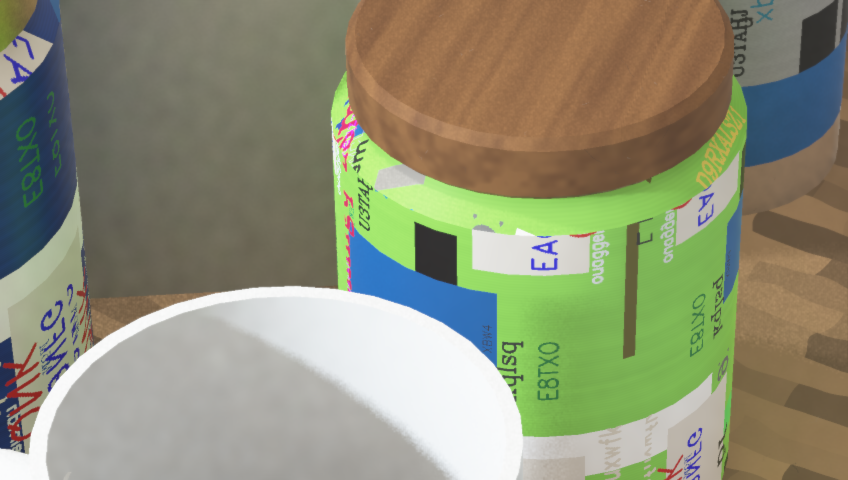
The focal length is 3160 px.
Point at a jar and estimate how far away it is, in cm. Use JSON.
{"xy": [557, 211], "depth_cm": 62.5}
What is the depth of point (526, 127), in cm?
61.9
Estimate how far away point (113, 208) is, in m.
0.750
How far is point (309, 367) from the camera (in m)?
0.605
